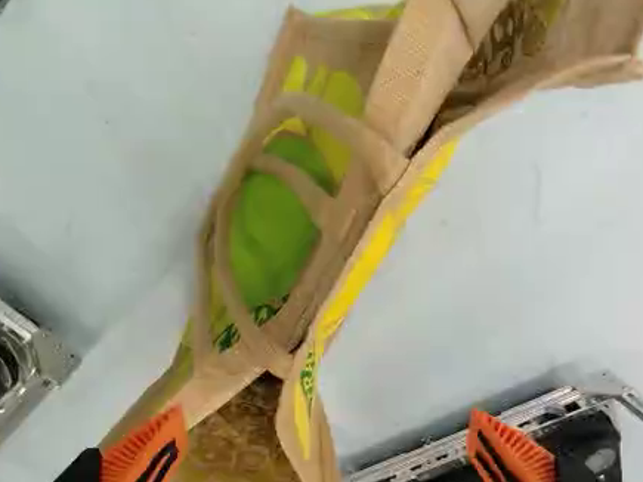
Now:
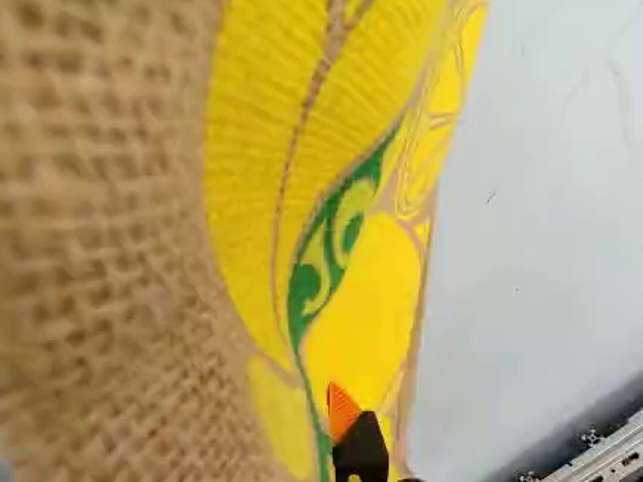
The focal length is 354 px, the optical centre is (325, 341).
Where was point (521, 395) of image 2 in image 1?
[436, 373]
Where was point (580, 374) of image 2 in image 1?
[479, 370]
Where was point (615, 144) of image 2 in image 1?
[526, 214]
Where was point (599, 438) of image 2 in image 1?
hidden
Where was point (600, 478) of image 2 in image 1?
hidden
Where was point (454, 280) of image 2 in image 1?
[408, 271]
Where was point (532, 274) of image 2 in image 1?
[460, 284]
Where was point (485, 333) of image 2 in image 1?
[421, 316]
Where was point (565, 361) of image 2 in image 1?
[471, 356]
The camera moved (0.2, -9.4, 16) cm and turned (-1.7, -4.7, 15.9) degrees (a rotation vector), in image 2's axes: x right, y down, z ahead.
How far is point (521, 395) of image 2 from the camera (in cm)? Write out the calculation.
Same point in image 1: (436, 373)
Lens distortion: small
With the camera's turn undone = (436, 373) rotated by (1.7, 4.7, -15.9) degrees = (472, 327)
Disparity in y = 327 - 395 = -68 px
Pixels from centre = 327 - 341 = -14 px
Depth = (focal length * move down - pixels from centre * move ahead) / disparity = (354 * (-9.4) - (-14) * 16) / (-68) = (-3327.6 - (-224)) / (-68) = -3103.6 / (-68) = 45.6 cm
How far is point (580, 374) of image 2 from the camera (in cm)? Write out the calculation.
Same point in image 1: (479, 370)
Lens distortion: small
With the camera's turn undone = (479, 370) rotated by (1.7, 4.7, -15.9) degrees = (515, 311)
Disparity in x = 515 - 580 = -65 px
Pixels from centre = 515 - 325 = 190 px
Depth = (focal length * move right - pixels from centre * move ahead) / disparity = (354 * 0.2 - 190 * 16) / (-65) = (70.8 - 3040) / (-65) = -2969.2 / (-65) = 45.7 cm
